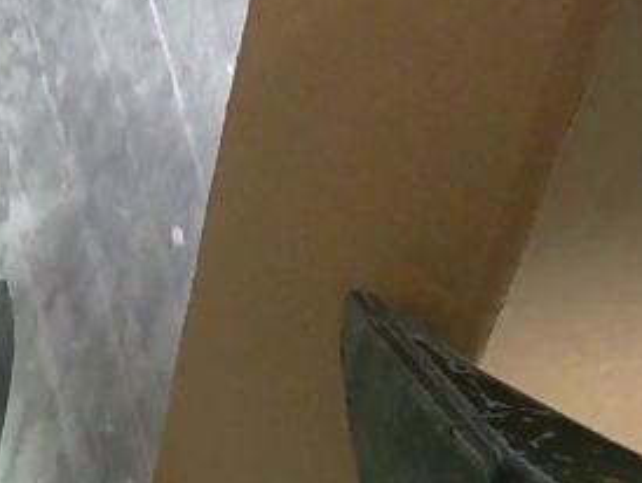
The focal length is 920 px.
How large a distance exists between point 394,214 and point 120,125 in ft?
0.490

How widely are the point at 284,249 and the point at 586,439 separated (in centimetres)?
7.9

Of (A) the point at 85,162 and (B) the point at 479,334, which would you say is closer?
(B) the point at 479,334

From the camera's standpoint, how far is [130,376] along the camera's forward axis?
9.51 inches

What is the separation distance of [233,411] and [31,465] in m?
0.051

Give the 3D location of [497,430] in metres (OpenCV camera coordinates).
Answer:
(0.017, 0.019, 0.095)

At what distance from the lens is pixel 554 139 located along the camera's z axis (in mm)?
124

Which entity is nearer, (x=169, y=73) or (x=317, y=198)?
(x=317, y=198)

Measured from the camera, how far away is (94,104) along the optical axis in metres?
0.261

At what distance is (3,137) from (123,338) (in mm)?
63

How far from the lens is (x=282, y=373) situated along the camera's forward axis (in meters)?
0.171

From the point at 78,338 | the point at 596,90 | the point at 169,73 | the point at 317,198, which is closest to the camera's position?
the point at 596,90

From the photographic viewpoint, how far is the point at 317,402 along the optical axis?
0.166 meters

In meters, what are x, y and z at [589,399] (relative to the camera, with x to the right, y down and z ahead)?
(0.045, 0.027, 0.167)

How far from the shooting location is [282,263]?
165 millimetres

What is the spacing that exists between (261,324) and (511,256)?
5.6 centimetres

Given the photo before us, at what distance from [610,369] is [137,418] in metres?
0.125

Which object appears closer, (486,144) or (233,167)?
(486,144)

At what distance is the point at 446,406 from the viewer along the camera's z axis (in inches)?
4.08

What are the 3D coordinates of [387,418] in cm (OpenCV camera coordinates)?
(0.8, 2.3, 12.2)

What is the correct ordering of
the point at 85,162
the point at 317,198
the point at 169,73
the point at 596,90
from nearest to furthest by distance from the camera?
1. the point at 596,90
2. the point at 317,198
3. the point at 85,162
4. the point at 169,73

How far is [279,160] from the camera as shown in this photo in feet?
0.525

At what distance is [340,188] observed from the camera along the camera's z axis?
151 mm
